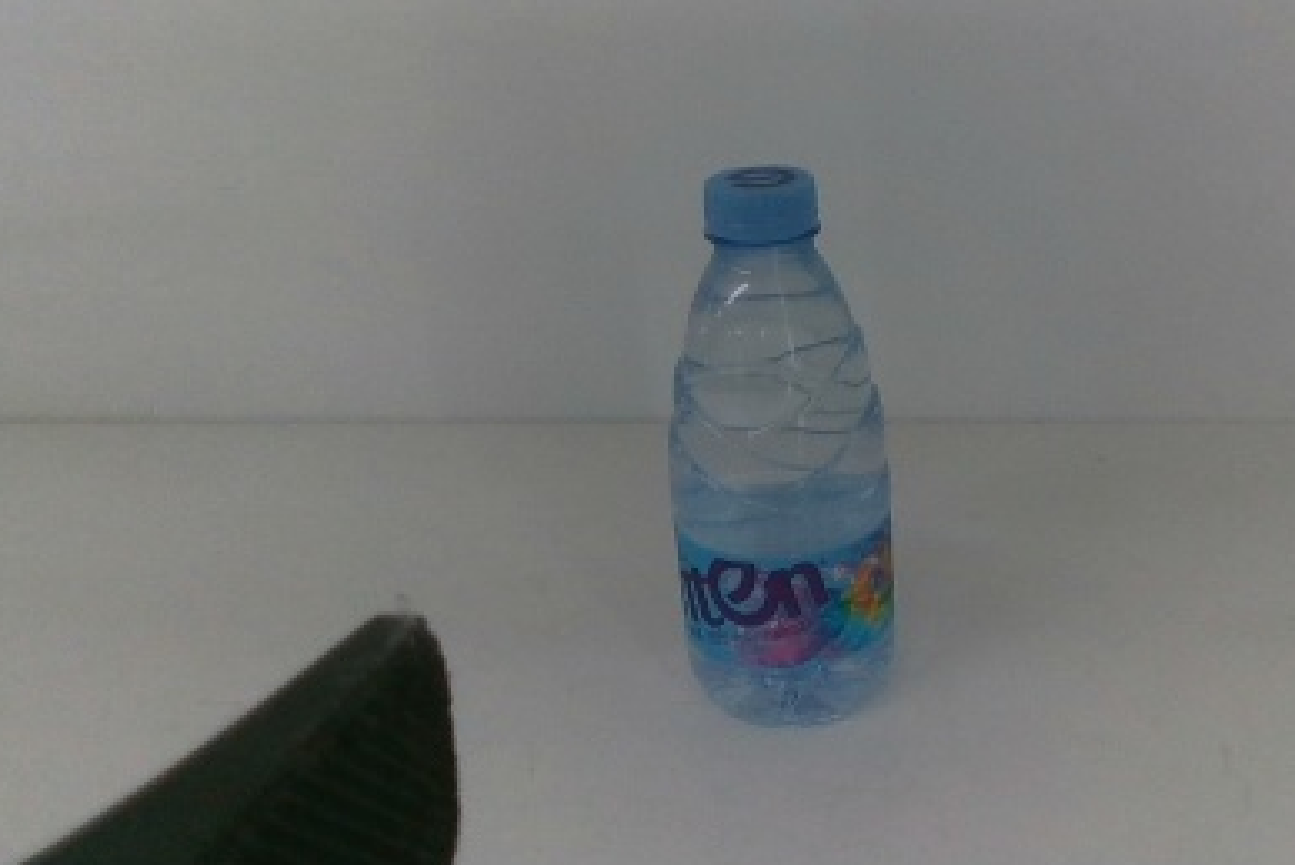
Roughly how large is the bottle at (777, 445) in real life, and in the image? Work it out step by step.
Physical span ≈ 16.6 cm
Endpoints: (759, 167), (796, 724)
Span in the image = √((796 − 759)² + (724 − 167)²) = 558 px
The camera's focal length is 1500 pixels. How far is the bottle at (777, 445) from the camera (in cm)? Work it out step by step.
Distance from the camera = focal length × physical span ÷ span in the image = 1500 × 16.6 ÷ 558 = 44.6 cm
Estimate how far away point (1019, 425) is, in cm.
65.1
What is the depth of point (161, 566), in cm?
56.6
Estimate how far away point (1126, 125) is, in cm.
59.6
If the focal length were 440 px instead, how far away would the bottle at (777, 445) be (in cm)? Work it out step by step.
Distance from the camera = focal length × physical span ÷ span in the image = 440 × 16.6 ÷ 558 = 13.1 cm
